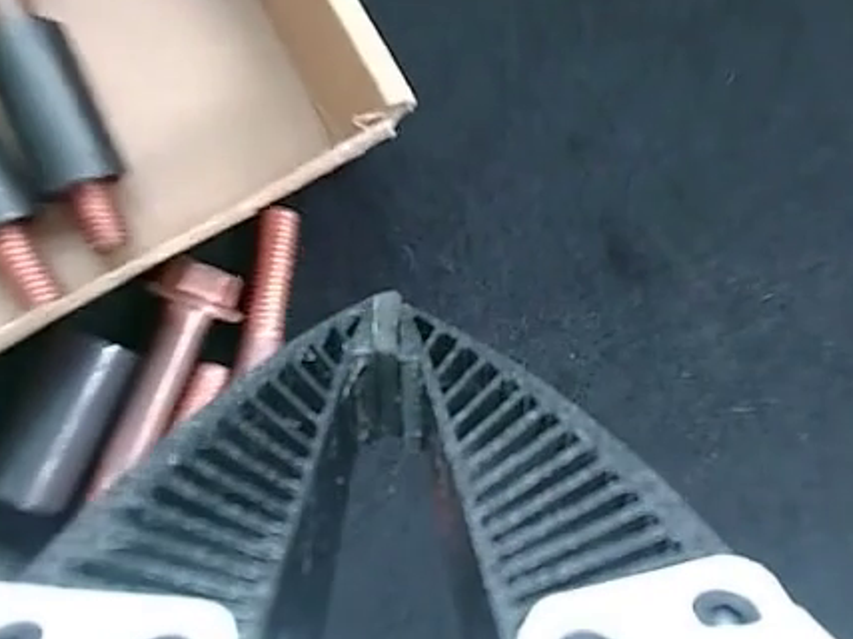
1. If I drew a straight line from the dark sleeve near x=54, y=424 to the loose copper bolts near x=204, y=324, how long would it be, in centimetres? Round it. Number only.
3
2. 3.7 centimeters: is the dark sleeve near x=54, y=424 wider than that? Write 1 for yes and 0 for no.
0
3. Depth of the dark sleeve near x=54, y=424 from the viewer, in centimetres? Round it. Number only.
16
